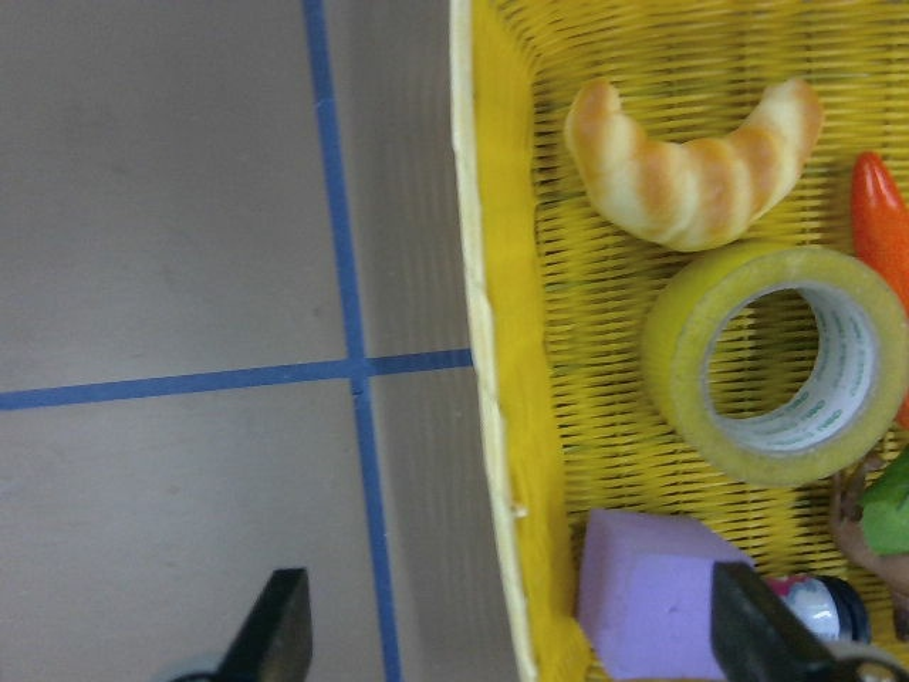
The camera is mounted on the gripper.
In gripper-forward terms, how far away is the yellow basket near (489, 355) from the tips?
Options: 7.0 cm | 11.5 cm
11.5 cm
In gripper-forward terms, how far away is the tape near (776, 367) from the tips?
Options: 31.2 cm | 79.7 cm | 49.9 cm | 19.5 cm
19.5 cm
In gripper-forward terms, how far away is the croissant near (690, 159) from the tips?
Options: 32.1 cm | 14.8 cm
14.8 cm
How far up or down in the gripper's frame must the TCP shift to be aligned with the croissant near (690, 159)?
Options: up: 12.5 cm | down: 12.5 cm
up: 12.5 cm
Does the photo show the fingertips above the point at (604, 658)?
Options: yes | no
yes
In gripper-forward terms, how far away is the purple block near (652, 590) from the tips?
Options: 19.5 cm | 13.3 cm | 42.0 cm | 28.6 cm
13.3 cm
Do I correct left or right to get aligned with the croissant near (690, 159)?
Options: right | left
right
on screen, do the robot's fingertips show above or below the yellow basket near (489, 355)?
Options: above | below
below
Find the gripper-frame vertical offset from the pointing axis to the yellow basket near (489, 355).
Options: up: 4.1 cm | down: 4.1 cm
up: 4.1 cm
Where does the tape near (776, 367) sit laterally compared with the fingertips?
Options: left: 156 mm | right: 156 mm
right: 156 mm
